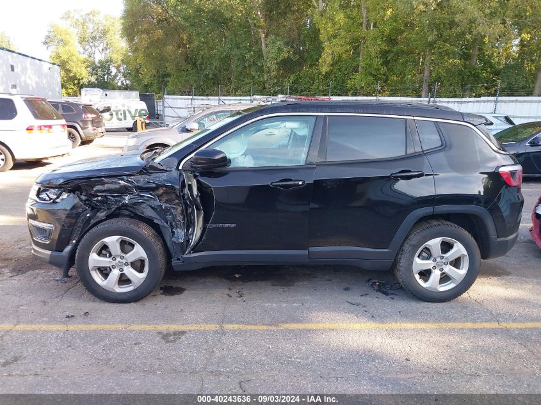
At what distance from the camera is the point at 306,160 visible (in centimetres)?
395

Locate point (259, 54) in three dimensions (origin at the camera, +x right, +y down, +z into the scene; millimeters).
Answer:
(-790, -10735, 31188)

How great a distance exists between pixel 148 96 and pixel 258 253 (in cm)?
3162

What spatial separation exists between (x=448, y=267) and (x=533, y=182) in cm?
816

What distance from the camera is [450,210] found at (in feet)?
13.0

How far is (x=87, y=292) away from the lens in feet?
13.9

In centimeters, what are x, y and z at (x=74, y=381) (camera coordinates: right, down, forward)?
(-133, 121, 291)

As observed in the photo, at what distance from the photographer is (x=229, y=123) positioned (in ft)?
13.4

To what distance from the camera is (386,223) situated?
397cm

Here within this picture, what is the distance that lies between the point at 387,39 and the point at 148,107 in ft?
58.0

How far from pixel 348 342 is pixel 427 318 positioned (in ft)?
2.88

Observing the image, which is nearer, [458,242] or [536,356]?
[536,356]

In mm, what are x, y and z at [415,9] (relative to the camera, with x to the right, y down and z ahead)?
(7066, -9400, 20891)

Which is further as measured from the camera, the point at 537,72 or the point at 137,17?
the point at 137,17

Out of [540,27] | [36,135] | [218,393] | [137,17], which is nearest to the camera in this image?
[218,393]

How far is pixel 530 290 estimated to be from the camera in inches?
176

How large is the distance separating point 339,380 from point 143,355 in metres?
1.45

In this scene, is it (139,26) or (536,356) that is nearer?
(536,356)

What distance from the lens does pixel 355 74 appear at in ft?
90.4

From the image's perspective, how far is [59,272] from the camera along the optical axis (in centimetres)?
473

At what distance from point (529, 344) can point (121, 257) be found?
11.5ft

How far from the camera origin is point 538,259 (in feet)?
17.7

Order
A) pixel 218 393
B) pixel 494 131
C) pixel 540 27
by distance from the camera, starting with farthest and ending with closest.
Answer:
pixel 540 27
pixel 494 131
pixel 218 393
